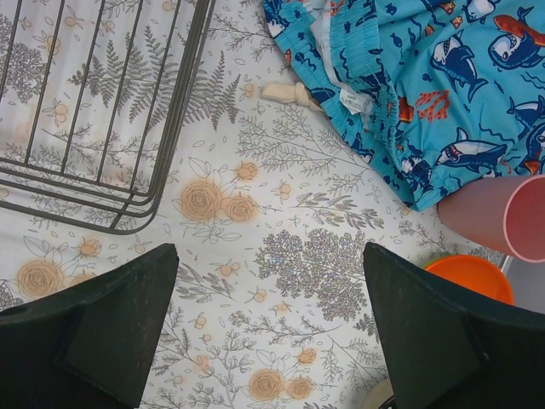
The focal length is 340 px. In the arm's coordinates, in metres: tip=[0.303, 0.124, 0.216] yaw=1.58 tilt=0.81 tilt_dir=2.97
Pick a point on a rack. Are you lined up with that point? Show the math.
Rack: at (94, 111)
Where the gripper would land, going straight down: (237, 212)
Offset right in the image ≈ -0.135 m
Offset up in the image ≈ 0.099 m
Image right, in the arm's axes = (cos(yaw), sin(yaw)) = (cos(1.58), sin(1.58)) = (-0.009, 1.000)
Image up, in the arm's axes = (-sin(yaw), cos(yaw)) = (-1.000, -0.009)
Move = offset right * image right + offset up * image up = -0.135 * (-0.009, 1.000) + 0.099 * (-1.000, -0.009) = (-0.098, -0.136) m
New position = tip + move = (0.303, 0.124) + (-0.098, -0.136) = (0.205, -0.012) m
Distance to move = sqrt((-0.098)^2 + (-0.136)^2) = 0.168 m
Lined up (within 0.02 m)? 0.168 >= 0.02, so no
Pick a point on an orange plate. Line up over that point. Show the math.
Orange plate: at (468, 277)
Where the gripper would land, going straight down: (237, 212)
Offset right in the image ≈ 0.270 m
Offset up in the image ≈ -0.081 m
Image right, in the arm's axes = (cos(yaw), sin(yaw)) = (cos(1.58), sin(1.58)) = (-0.009, 1.000)
Image up, in the arm's axes = (-sin(yaw), cos(yaw)) = (-1.000, -0.009)
Move = offset right * image right + offset up * image up = 0.270 * (-0.009, 1.000) + (-0.081) * (-1.000, -0.009) = (0.079, 0.271) m
New position = tip + move = (0.303, 0.124) + (0.079, 0.271) = (0.382, 0.395) m
Distance to move = sqrt(0.079^2 + 0.271^2) = 0.282 m
Already lined up (within 0.02 m)? 0.282 >= 0.02, so no
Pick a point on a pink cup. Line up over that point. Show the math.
Pink cup: at (498, 213)
Where the gripper would land, going straight down: (237, 212)
Offset right in the image ≈ 0.225 m
Offset up in the image ≈ 0.003 m
Image right, in the arm's axes = (cos(yaw), sin(yaw)) = (cos(1.58), sin(1.58)) = (-0.009, 1.000)
Image up, in the arm's axes = (-sin(yaw), cos(yaw)) = (-1.000, -0.009)
Move = offset right * image right + offset up * image up = 0.225 * (-0.009, 1.000) + 0.003 * (-1.000, -0.009) = (-0.005, 0.225) m
New position = tip + move = (0.303, 0.124) + (-0.005, 0.225) = (0.298, 0.349) m
Distance to move = sqrt((-0.005)^2 + 0.225^2) = 0.225 m
Already lined up (within 0.02 m)? 0.225 >= 0.02, so no
